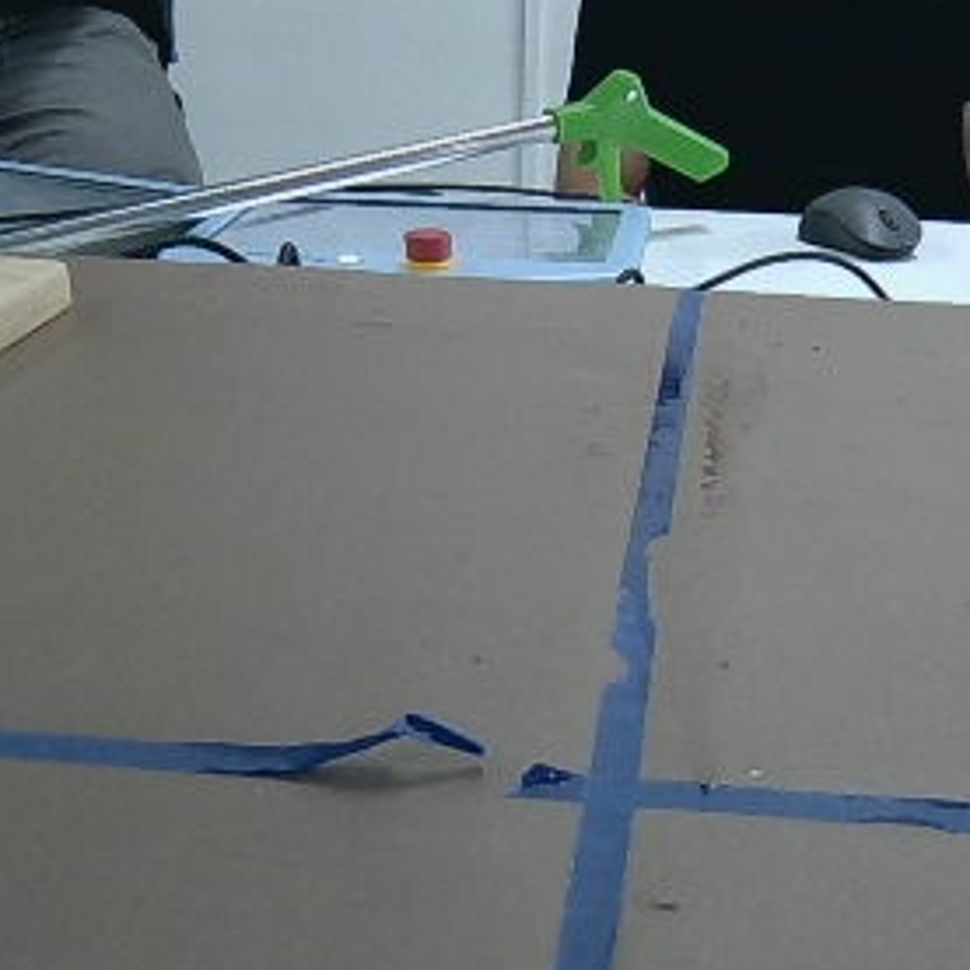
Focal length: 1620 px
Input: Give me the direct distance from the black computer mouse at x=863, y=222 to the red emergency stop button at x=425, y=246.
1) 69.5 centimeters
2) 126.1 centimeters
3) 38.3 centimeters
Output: 3
